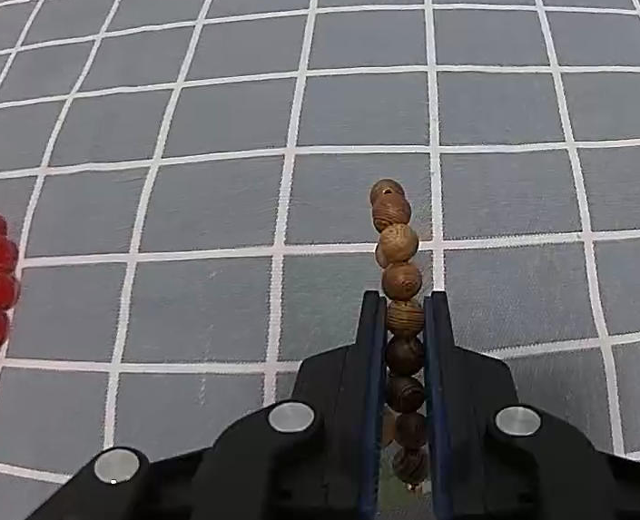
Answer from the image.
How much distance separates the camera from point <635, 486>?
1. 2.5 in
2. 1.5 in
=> 1
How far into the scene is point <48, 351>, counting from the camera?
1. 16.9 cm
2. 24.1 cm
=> 1
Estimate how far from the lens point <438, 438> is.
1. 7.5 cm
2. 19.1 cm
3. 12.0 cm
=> 1
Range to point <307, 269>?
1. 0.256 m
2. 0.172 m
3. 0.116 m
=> 2
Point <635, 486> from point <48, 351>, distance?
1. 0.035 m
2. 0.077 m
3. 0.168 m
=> 3
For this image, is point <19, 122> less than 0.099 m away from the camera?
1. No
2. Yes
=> 1
